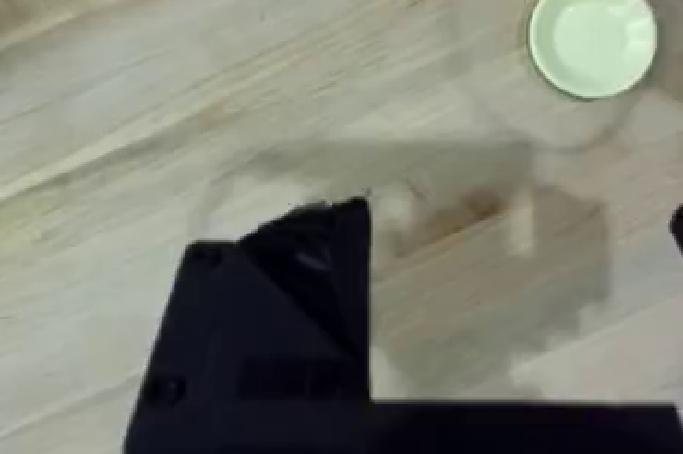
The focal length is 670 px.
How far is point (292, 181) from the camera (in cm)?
42.9
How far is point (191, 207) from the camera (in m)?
0.429
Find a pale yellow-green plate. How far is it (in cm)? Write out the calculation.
Location: (591, 24)
Endpoints: (528, 35), (656, 35)
Size in pixels = 656 - 528 = 128 px
Physical size: about 7.9 cm
Depth = focal length * physical size / size in pixels = 670 * 7.9 / 128 = 41.4 cm
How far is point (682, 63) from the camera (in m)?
0.430
